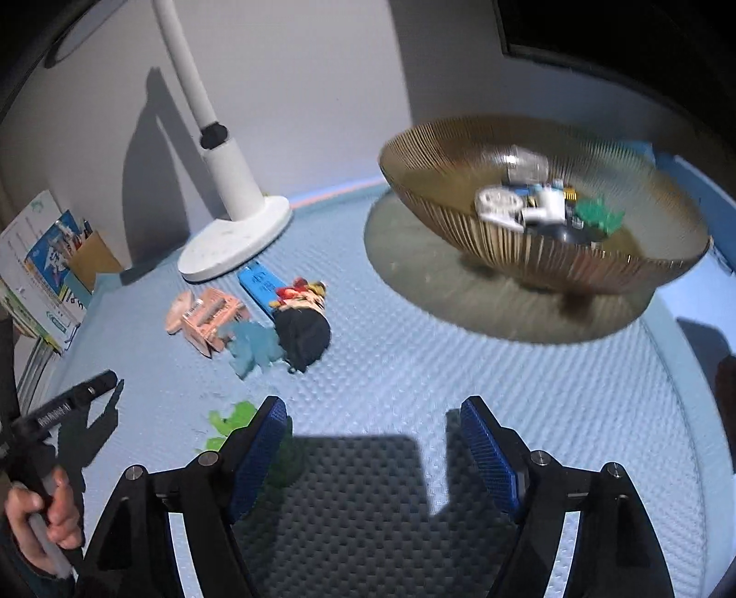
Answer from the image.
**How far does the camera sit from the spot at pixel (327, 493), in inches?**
about 4.7in

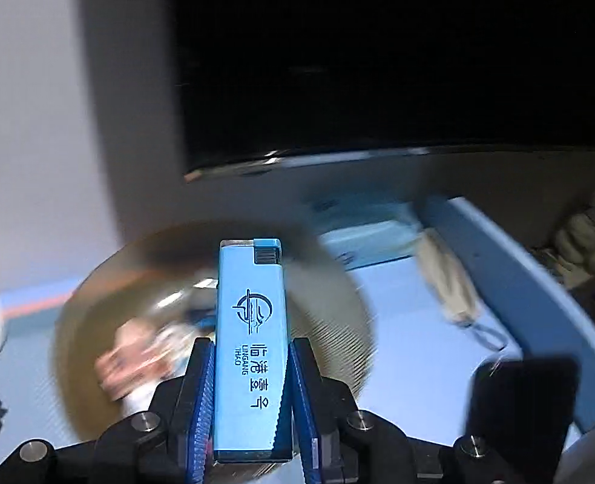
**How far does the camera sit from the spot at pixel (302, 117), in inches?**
about 12.3in

